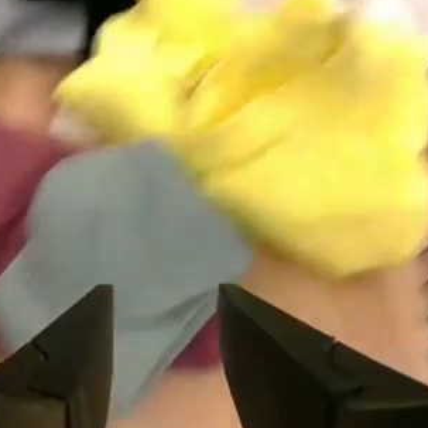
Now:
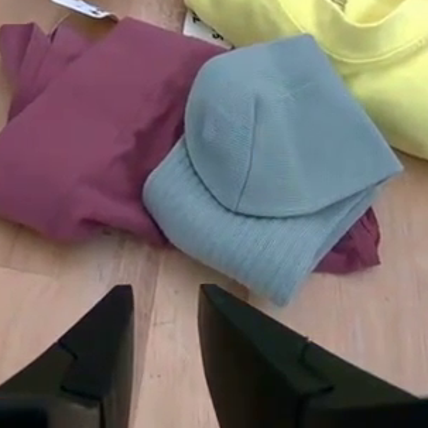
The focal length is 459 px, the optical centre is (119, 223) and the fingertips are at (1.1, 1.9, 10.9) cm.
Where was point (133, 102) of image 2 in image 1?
out of view
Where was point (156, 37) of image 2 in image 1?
[7, 141]
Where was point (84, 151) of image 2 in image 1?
out of view
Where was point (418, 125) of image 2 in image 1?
[269, 219]
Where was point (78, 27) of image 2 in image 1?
out of view
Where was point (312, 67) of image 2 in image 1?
[161, 169]
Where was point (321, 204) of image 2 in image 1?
[169, 304]
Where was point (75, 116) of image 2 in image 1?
out of view
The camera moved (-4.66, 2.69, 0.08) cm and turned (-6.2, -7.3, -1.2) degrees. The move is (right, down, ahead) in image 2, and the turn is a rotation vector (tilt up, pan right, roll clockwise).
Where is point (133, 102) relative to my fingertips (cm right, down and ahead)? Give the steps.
Match in image 1: out of view, so can't triangulate
Depth by eye ≈ 23.6 cm
Right of the camera = (x - centre x) · depth / focal length = (133 - 119) · 23.6 / 459 = 0.7 cm
Down from the camera = (y - centre y) · depth / focal length = (102 - 223) · 23.6 / 459 = -6.2 cm
Offset = (right, down, depth) - fingertips = (0.7, -6.2, 23.6) - (1.1, 1.9, 10.9) = (-0.4, -8.1, 12.7) cm
Between the fingers? no
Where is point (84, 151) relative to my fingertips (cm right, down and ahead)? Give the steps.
Match in image 1: out of view, so can't triangulate
Depth by eye ≈ 21.8 cm
Right of the camera = (x - centre x) · depth / focal length = (84 - 119) · 21.8 / 459 = -1.7 cm
Down from the camera = (y - centre y) · depth / focal length = (151 - 223) · 21.8 / 459 = -3.4 cm
Offset = (right, down, depth) - fingertips = (-1.7, -3.4, 21.8) - (1.1, 1.9, 10.9) = (-2.8, -5.3, 10.9) cm
Between the fingers? no
